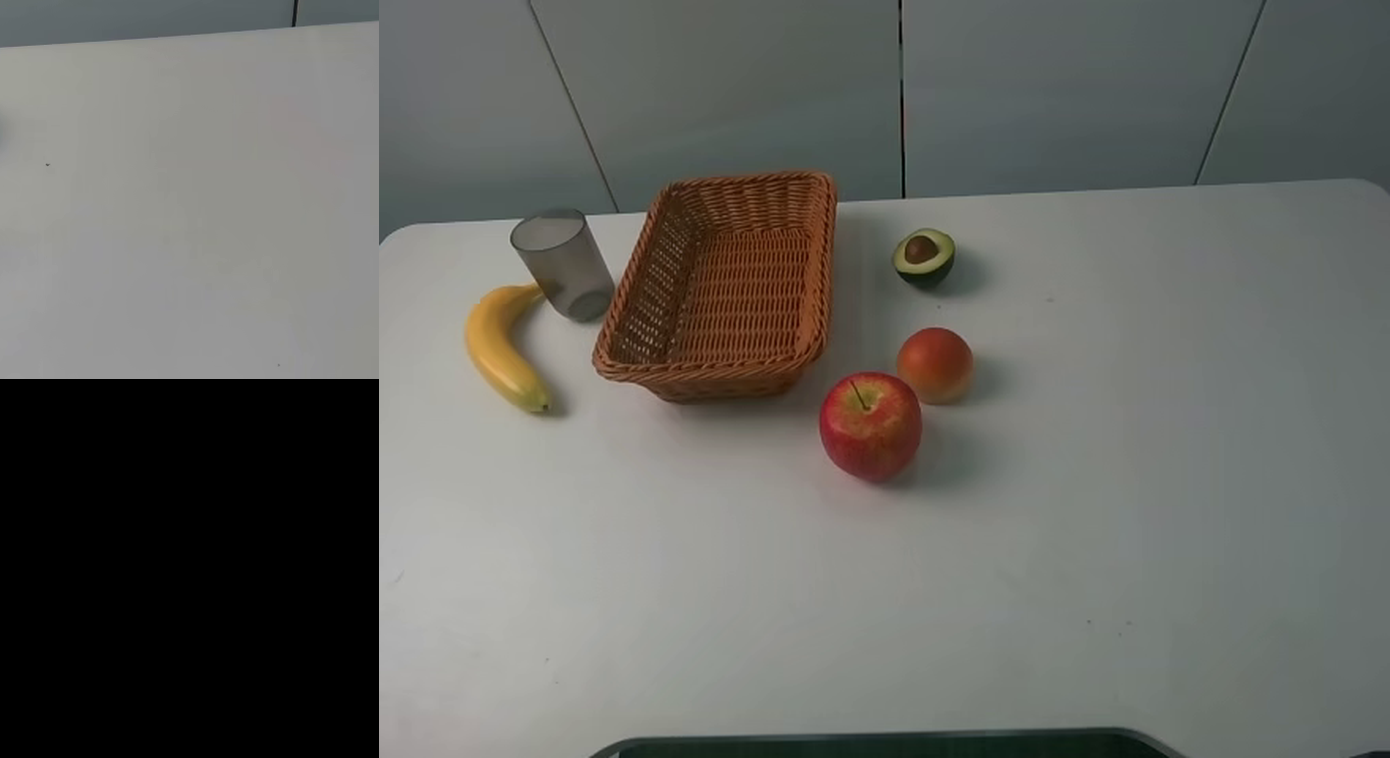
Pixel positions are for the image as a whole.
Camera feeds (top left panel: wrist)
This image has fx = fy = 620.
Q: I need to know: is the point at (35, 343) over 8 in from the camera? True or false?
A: true
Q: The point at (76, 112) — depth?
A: about 57.0 cm
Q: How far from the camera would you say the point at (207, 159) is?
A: about 52.6 cm
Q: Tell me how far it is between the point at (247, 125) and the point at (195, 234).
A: about 13.3 cm
